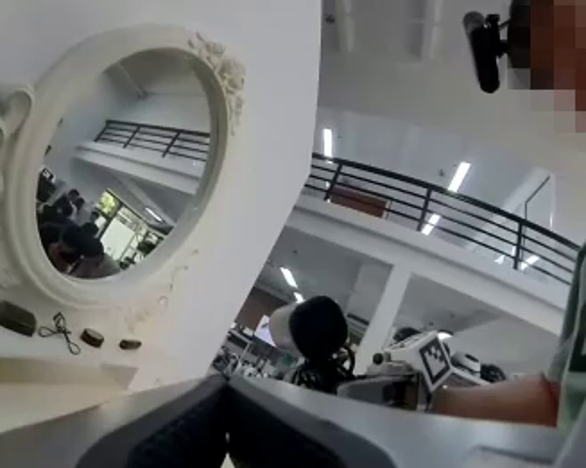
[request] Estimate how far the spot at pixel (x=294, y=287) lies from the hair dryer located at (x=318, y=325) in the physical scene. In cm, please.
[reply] ~539.6 centimeters
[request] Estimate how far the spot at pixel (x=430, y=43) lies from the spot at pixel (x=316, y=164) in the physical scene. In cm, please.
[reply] ~298.9 centimeters
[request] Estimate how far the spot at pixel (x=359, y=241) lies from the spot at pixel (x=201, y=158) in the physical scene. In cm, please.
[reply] ~286.0 centimeters
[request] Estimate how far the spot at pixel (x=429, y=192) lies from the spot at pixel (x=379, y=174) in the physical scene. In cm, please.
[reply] ~71.4 centimeters
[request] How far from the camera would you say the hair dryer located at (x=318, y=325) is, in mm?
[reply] ~308 millimeters
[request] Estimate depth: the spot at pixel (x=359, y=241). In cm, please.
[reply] ~336.0 centimeters
